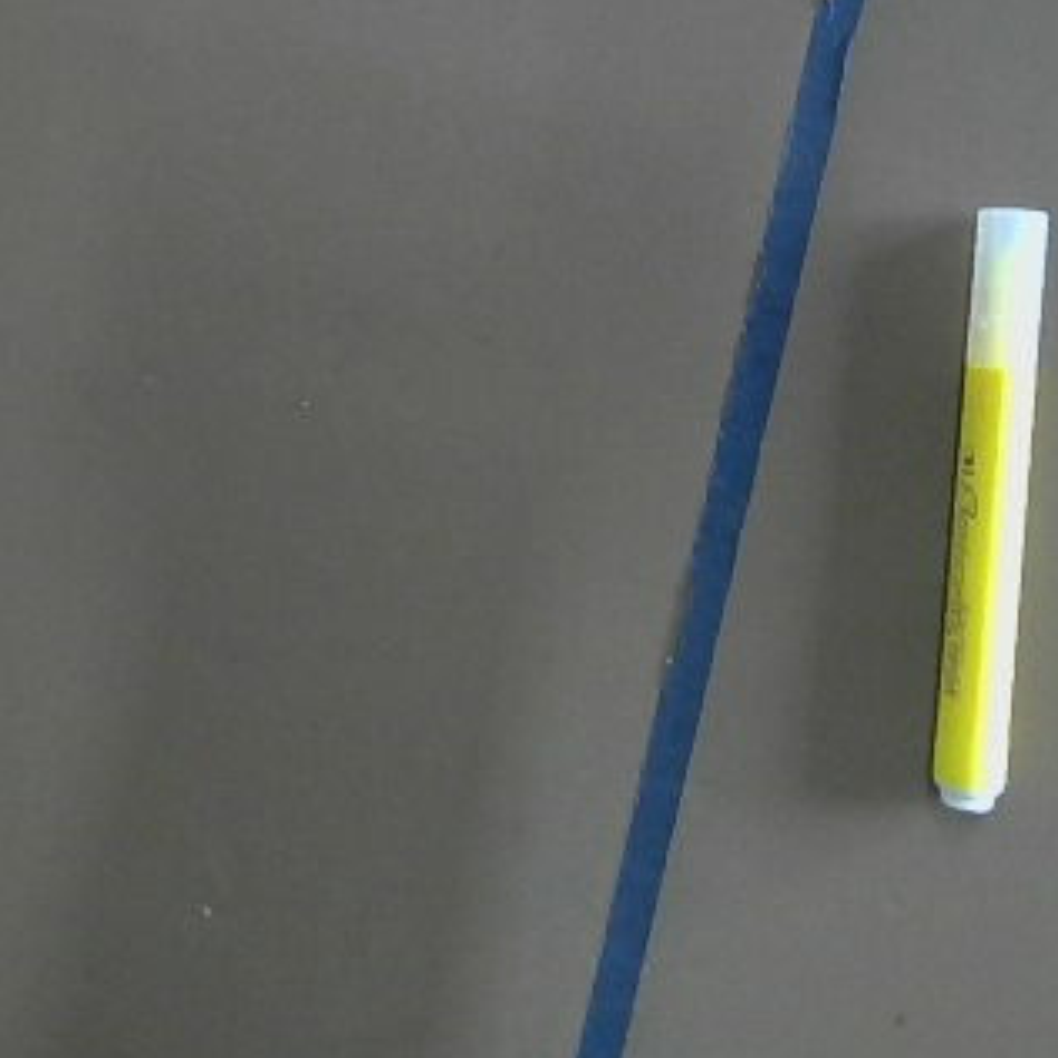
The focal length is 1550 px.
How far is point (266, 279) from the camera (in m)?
0.358
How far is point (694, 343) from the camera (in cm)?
35.6
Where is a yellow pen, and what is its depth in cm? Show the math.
Position in the image: (972, 734)
Edge pixels: (966, 808), (1013, 210)
Size in pixels = √((1013 - 966)² + (808 - 210)²) = 600 px
True size ≈ 13.3 cm
Depth = focal length × true size / size in pixels = 1550 × 13.3 / 600 = 34.4 cm
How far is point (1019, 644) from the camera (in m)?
0.354
